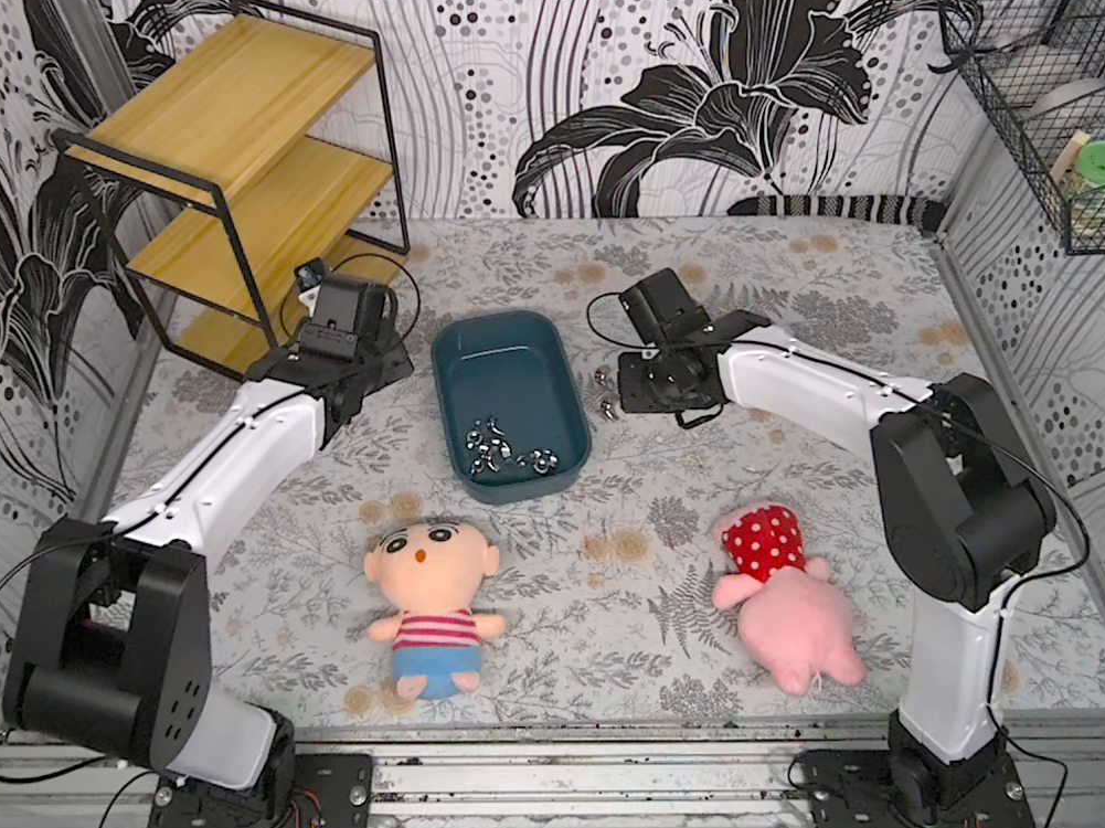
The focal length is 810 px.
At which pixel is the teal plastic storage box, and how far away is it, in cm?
(514, 375), 104.7 cm
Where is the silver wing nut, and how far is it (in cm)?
(599, 374), 104.5 cm
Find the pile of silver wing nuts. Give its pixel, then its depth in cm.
(488, 450), 97.9 cm
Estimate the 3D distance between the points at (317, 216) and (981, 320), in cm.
94.8
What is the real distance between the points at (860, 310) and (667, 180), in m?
0.33
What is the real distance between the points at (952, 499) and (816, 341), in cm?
59.4
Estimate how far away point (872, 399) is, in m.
0.57
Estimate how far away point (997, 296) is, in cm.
115.8
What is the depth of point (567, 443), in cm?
98.8
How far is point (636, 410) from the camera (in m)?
0.89
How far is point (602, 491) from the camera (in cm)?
95.5
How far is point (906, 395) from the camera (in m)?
0.55
